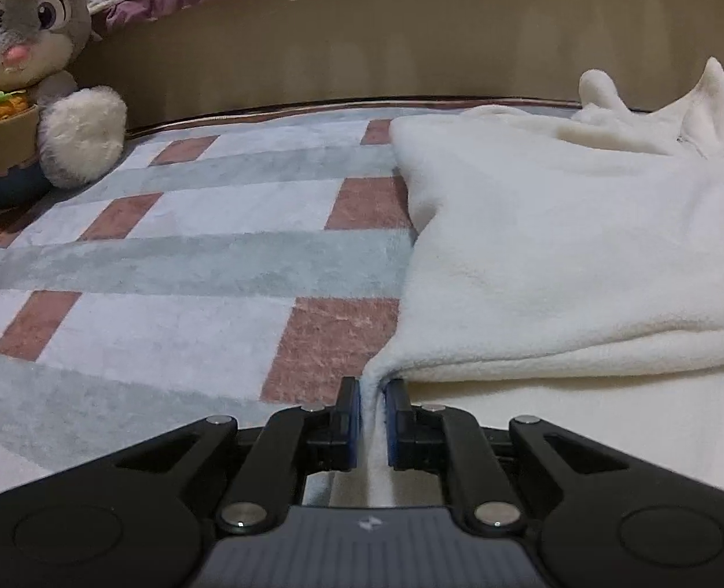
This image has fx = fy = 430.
> depth from camera for the spot at pixel column 252, row 510
A rough figure will do.
roughly 62 mm
> Work out how far the spot at pixel column 252, row 510 is from the spot at pixel column 480, row 115. A rough figure will do.
roughly 318 mm
> From the camera's point of view, is the spot at pixel column 688, row 438 more than 65 mm away? Write 1 for yes and 0 for no.
1
> Depth-wise, how much farther is the spot at pixel column 656, row 103 than the spot at pixel column 480, row 115? A rough figure will do.
roughly 75 mm
